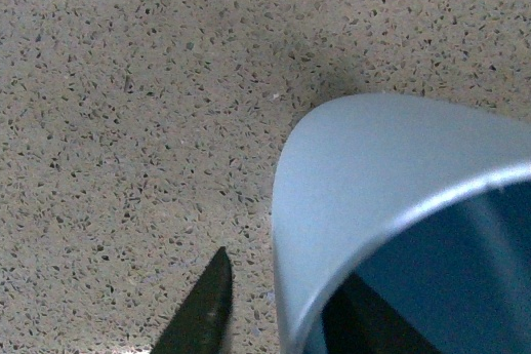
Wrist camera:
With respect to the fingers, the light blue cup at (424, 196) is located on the right.
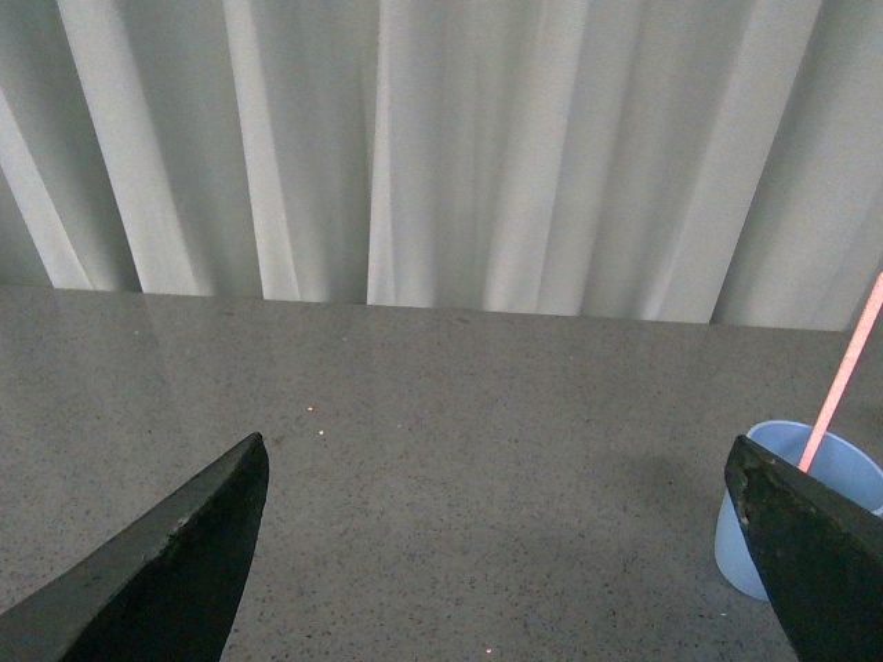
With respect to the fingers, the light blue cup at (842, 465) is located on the right.
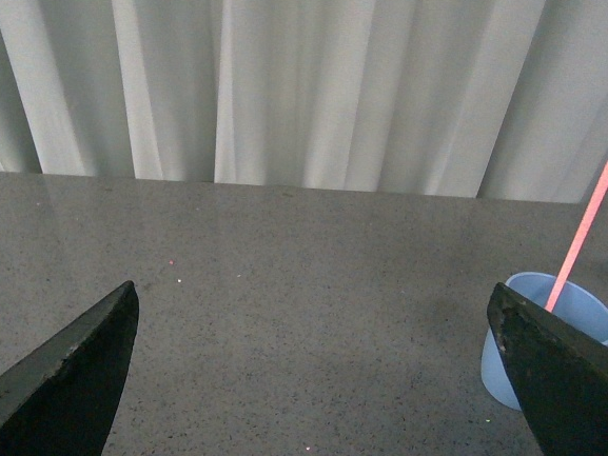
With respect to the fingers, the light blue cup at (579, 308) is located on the right.
